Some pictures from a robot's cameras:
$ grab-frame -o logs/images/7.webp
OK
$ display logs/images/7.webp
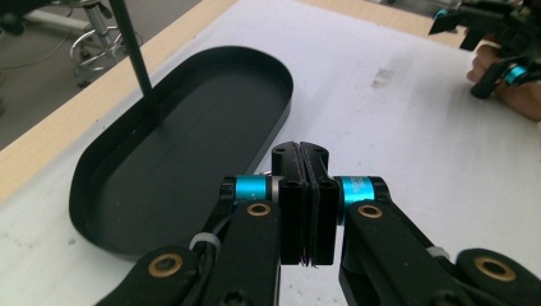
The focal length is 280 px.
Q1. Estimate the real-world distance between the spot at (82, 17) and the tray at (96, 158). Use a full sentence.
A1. Measured point to point, the spot at (82, 17) and the tray at (96, 158) are 1692 mm apart.

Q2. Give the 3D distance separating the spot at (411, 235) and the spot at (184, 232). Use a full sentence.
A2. A straight line from the spot at (411, 235) to the spot at (184, 232) would be 233 mm long.

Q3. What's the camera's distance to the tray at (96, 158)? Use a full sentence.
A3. From the viewpoint of this photo, the tray at (96, 158) is 284 mm away.

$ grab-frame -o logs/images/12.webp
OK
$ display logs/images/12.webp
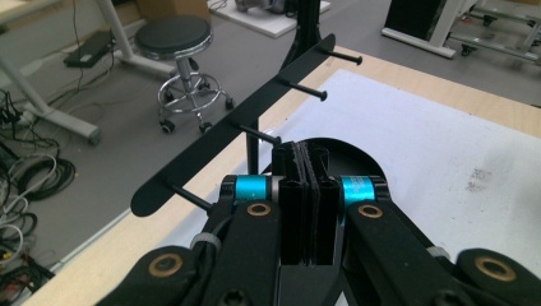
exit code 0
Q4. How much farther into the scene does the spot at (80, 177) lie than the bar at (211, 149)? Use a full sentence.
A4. Depth-wise, the spot at (80, 177) exceeds the bar at (211, 149) by 1037 mm.

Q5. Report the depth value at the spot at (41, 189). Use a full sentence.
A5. By my estimate, the spot at (41, 189) is 1193 mm from the camera.

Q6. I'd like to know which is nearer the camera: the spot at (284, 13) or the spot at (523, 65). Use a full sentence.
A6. Measured from the camera, the closer of the spot at (284, 13) and the spot at (523, 65) is the spot at (523, 65).

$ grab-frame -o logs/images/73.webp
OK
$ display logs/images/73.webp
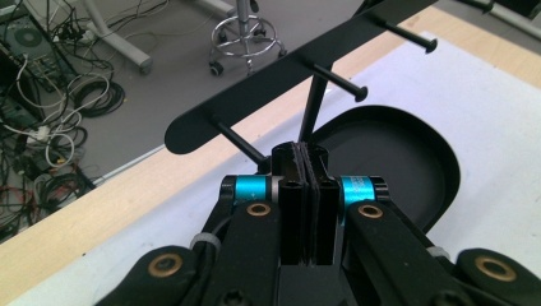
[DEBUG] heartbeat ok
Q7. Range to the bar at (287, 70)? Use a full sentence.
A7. In this image, the depth of the bar at (287, 70) is roughly 155 mm.

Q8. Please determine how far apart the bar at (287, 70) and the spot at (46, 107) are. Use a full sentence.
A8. From the bar at (287, 70) to the spot at (46, 107) it is 1528 mm.

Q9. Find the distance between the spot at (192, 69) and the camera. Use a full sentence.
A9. Along the camera's viewing axis, the spot at (192, 69) is 1406 mm out.

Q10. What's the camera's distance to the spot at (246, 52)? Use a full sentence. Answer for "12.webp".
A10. The estimated depth of the spot at (246, 52) from the camera is 1894 mm.

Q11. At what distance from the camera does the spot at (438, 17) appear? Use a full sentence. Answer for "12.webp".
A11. The distance from the camera to the spot at (438, 17) is 1752 mm.

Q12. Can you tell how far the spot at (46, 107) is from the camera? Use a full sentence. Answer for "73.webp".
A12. Seen from the camera, the spot at (46, 107) lies at a depth of 1263 mm.

